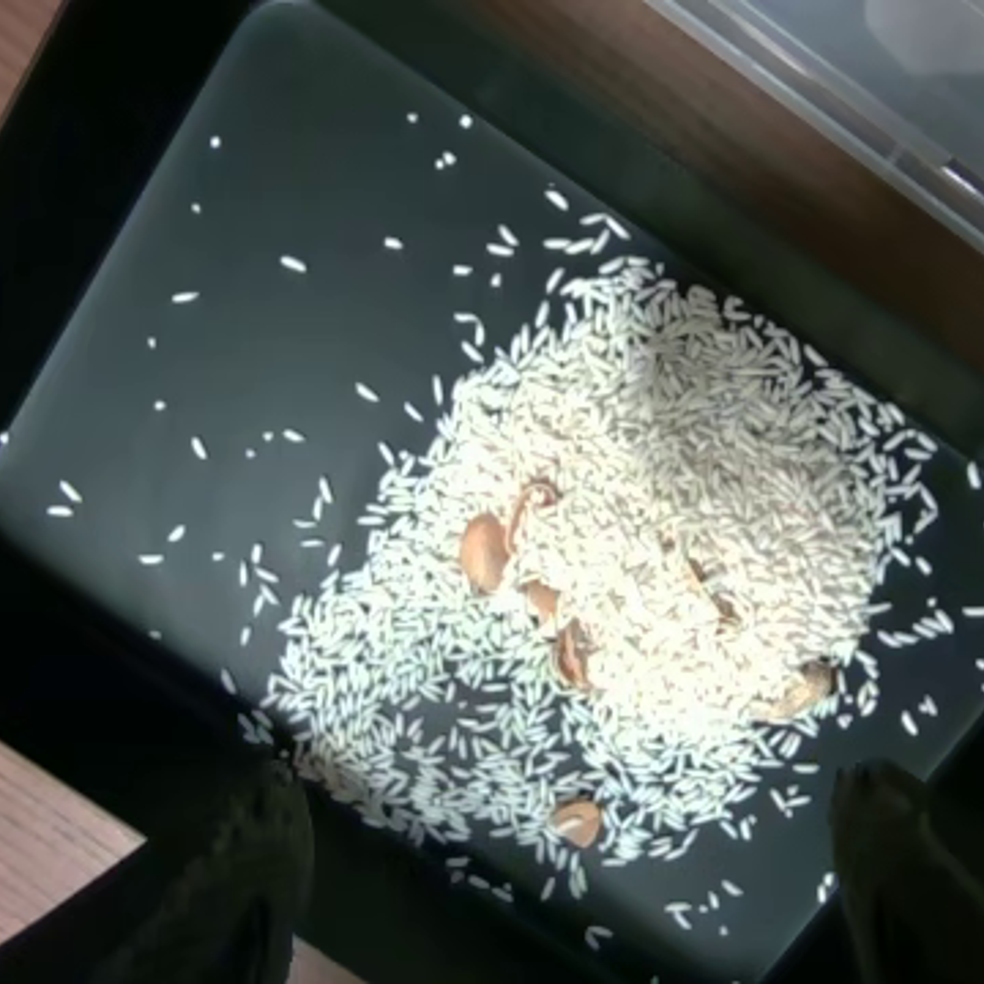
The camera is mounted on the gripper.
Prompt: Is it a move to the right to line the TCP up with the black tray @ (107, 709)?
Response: no

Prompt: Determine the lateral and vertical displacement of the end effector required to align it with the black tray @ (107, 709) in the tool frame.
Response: 113 mm to the left, 73 mm down

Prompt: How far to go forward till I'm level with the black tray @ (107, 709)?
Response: 103 mm

